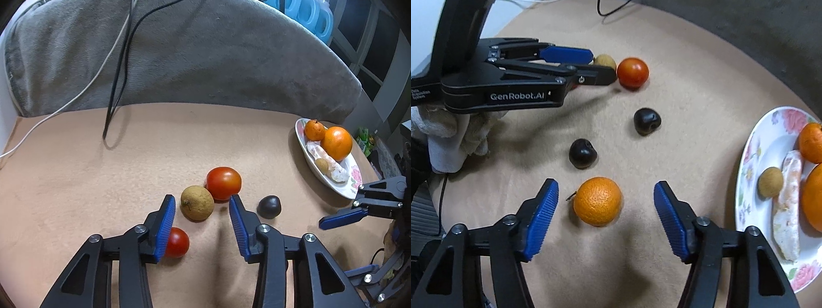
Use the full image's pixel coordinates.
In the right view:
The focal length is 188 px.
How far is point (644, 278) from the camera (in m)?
0.113
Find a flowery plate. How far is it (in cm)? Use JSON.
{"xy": [752, 153], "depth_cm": 11.5}
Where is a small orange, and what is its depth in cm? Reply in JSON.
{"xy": [597, 201], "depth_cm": 12.0}
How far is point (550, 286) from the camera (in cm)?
11.9
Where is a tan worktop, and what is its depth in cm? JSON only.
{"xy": [679, 71], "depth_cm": 18.9}
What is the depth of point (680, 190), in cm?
14.1
